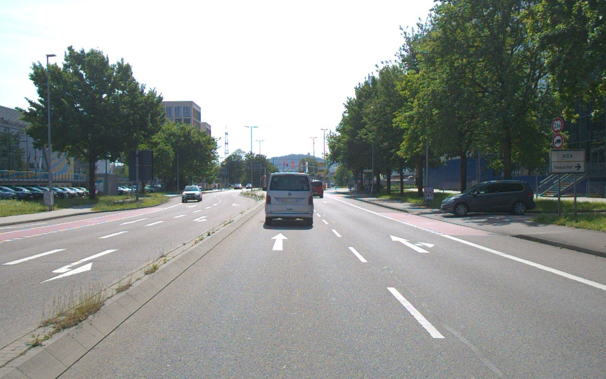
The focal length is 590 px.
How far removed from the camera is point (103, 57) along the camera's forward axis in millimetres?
55282

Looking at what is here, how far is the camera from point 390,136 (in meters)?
61.7

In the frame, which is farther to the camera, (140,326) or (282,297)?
(282,297)

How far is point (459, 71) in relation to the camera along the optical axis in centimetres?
4155

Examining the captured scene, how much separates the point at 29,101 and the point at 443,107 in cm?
4179

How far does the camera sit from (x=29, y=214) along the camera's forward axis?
121ft

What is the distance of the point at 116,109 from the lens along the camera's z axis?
53.4 meters

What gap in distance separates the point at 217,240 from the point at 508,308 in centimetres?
925

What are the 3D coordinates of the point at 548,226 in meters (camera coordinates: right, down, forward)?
(8.88, 1.27, 21.64)

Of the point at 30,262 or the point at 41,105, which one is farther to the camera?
the point at 41,105

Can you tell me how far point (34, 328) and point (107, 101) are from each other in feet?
198

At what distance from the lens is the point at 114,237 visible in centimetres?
1876

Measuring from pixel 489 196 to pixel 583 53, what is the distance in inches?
515

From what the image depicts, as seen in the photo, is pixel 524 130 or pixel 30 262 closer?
pixel 30 262

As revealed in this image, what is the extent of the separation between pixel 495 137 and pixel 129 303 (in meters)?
36.7

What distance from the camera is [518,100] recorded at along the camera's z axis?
34644 mm

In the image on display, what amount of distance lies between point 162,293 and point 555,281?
634 centimetres

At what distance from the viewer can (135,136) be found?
5522 cm

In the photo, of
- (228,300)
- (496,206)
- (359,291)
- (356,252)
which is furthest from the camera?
(496,206)

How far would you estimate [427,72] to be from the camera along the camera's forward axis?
4186cm

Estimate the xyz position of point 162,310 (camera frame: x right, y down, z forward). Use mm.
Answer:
(-1714, 1406, 7228)

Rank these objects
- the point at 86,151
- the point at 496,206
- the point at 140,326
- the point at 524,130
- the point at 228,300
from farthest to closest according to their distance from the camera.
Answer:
the point at 86,151, the point at 524,130, the point at 496,206, the point at 228,300, the point at 140,326

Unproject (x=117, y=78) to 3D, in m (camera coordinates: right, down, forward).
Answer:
(-18.26, -10.34, 57.95)
